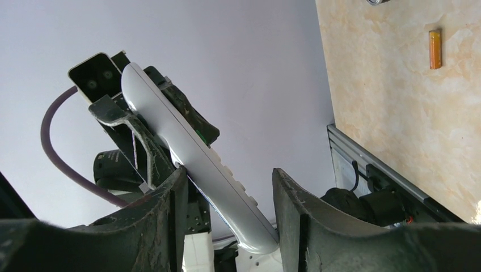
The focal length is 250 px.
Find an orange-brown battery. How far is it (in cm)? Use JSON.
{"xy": [435, 33], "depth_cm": 26.8}
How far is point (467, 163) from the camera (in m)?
0.29
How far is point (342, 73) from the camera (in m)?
0.53
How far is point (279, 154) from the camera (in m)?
0.73
